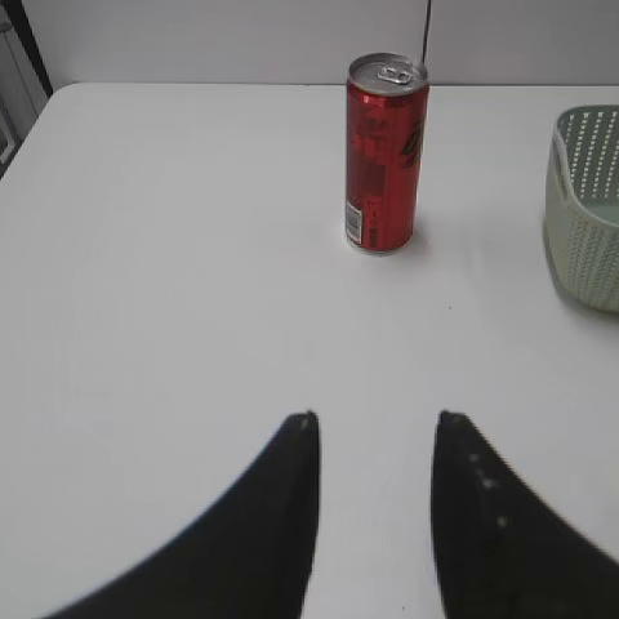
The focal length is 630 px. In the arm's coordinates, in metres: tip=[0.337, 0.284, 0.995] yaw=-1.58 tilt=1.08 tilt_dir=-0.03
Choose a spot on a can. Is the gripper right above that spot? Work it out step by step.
Can: pixel (388, 87)
Spot straight below the gripper: below the picture
Gap right in the picture ≈ 0.016 m
Gap up in the picture ≈ 0.322 m
Picture right, in the arm's axes = (cos(yaw), sin(yaw)) = (cos(-1.58), sin(-1.58)) = (-0.009, -1.000)
Picture up, in the arm's axes = (-sin(yaw), cos(yaw)) = (1.000, -0.009)
Move = gap right · picture right + gap up · picture up = 0.016 · (-0.009, -1.000) + 0.322 · (1.000, -0.009) = (0.322, -0.019) m
Target = tip + move = (0.337, 0.284) + (0.322, -0.019) = (0.659, 0.265) m
Length of the move = √(0.322² + (-0.019)²) = 0.323 m
Lined up (within 0.02 m)? 0.323 ≥ 0.02, so no
